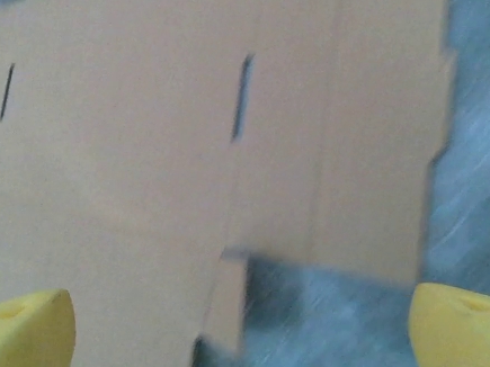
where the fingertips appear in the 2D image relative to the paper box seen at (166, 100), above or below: below
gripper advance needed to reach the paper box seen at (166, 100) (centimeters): 15.0
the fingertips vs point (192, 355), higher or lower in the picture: higher
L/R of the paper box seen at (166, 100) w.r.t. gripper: left
